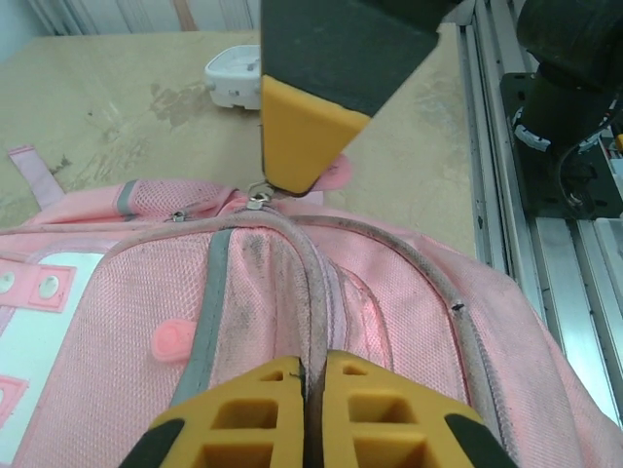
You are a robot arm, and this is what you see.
lateral correction for the backpack near (389,292) = right 3.0 cm
distance camera to the backpack near (389,292) = 15.4 cm
